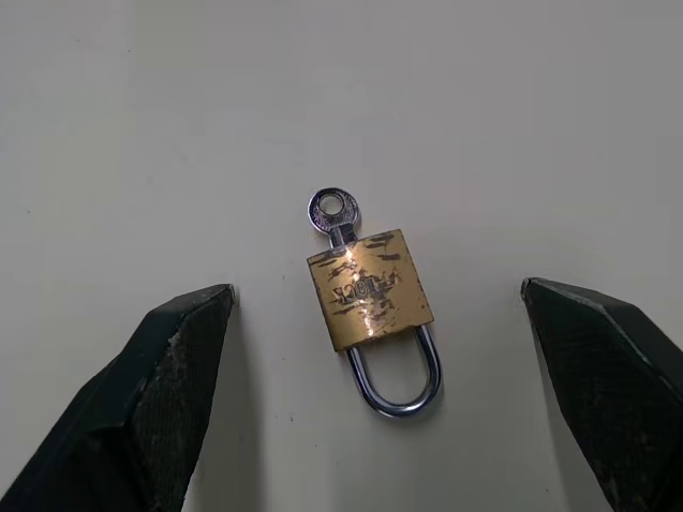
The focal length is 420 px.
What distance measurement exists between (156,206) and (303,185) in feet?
0.132

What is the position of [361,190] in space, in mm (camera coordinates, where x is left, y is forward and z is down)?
(-5, 112, -17)

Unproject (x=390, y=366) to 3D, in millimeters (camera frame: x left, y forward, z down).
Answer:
(-11, 98, 26)

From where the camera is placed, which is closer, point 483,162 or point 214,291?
point 214,291

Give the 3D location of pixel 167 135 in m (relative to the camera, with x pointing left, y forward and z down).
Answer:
(0.049, 0.119, -0.034)

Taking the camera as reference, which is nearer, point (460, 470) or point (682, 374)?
point (682, 374)

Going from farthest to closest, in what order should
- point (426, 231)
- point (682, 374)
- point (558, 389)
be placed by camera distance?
point (426, 231), point (558, 389), point (682, 374)

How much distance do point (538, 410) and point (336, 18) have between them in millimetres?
123

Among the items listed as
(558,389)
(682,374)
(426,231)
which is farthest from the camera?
(426,231)

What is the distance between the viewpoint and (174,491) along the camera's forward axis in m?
0.068

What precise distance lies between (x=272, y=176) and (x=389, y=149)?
0.107 feet

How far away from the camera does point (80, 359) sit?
0.102 m

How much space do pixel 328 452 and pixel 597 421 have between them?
5.4 cm

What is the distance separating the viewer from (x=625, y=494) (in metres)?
0.067

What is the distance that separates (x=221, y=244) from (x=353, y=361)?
45mm

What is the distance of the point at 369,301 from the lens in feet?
0.309

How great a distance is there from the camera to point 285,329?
0.334ft

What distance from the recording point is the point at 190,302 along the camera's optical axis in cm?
8.3

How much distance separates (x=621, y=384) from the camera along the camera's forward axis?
68 millimetres

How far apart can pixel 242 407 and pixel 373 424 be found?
30mm

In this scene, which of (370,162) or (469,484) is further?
(370,162)

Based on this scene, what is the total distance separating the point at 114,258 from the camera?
0.109m

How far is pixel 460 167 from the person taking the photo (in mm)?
114
